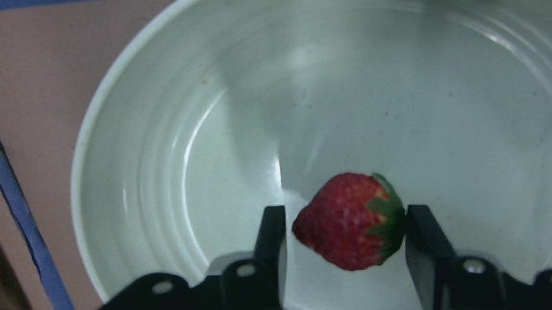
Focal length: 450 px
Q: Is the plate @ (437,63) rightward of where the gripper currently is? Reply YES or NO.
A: YES
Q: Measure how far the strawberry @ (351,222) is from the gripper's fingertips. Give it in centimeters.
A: 2.3 cm
